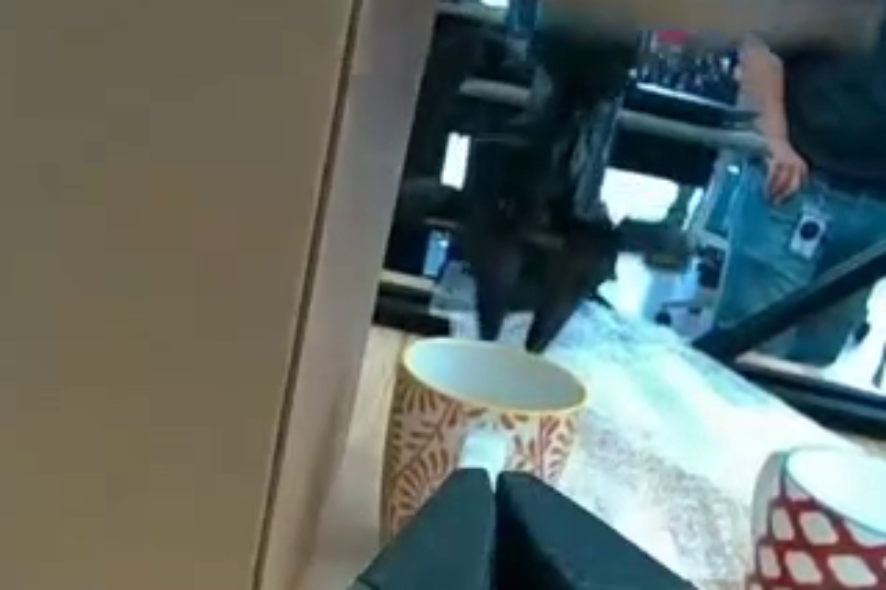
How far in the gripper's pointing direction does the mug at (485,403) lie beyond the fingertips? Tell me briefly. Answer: Looking down the gripper's axis, the fingertips are behind the mug at (485,403) by 9.7 inches.
